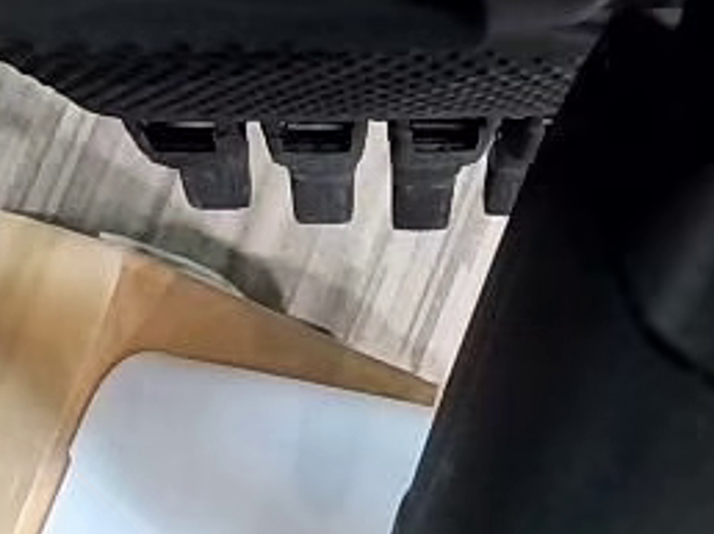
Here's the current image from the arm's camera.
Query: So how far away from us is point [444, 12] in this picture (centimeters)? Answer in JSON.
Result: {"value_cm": 6.0}
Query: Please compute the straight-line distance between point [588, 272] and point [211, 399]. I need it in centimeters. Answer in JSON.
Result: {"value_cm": 37.2}
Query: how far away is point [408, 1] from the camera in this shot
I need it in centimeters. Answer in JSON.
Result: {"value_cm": 5.9}
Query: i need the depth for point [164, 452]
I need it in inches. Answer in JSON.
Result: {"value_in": 16.4}
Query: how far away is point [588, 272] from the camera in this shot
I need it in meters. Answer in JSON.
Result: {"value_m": 0.058}
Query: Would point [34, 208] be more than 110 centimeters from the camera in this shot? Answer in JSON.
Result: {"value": false}
